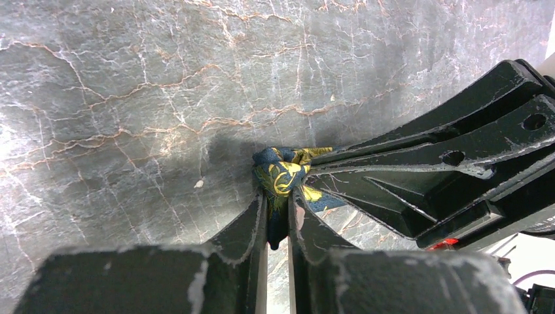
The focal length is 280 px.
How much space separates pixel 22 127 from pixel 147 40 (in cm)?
5.5

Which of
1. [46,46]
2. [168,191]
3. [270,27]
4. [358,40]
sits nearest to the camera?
[46,46]

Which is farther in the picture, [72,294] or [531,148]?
[531,148]

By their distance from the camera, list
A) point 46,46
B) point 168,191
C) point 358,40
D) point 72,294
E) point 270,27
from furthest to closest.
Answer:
point 358,40
point 270,27
point 168,191
point 46,46
point 72,294

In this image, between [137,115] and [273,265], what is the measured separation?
0.275ft

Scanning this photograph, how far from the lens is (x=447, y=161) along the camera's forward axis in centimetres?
13.6

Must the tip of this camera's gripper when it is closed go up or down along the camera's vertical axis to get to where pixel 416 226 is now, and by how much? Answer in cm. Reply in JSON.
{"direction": "down", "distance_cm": 2.4}

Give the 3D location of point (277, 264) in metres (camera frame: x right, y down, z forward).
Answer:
(-0.002, 0.036, 0.095)

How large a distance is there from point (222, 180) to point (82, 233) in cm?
6.4

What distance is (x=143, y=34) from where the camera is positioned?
0.117 metres

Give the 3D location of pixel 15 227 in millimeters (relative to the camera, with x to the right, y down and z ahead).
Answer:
(-95, 25, 101)

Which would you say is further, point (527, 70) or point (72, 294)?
point (527, 70)

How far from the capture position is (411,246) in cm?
30.4

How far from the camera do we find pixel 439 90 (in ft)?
0.962

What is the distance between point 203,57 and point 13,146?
80 mm

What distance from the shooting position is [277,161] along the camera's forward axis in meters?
0.125

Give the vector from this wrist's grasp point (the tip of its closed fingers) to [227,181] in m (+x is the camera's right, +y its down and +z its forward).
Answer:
(-0.027, -0.006, 0.002)

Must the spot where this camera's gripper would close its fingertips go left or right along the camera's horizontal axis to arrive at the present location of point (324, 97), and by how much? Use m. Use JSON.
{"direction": "right", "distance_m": 0.030}

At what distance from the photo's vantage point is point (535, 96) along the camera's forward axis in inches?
5.14

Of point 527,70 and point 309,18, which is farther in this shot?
point 309,18

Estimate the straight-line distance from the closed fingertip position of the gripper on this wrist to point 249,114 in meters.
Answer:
0.045

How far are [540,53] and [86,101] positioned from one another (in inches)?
28.99

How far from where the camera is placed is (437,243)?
0.162 meters

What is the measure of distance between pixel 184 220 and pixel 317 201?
84 millimetres

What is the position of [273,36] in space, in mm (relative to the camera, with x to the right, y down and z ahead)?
(-4, -67, 157)

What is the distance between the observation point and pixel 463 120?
0.142m

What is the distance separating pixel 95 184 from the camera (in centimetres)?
11.4
